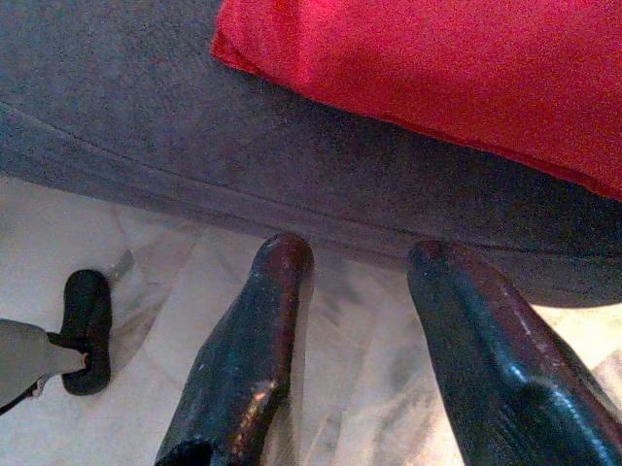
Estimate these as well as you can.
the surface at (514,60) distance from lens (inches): 5.1
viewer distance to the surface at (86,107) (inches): 8.9
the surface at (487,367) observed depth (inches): 2.5
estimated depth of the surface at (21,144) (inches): 10.2
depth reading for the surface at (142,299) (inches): 24.9
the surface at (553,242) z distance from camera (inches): 8.6
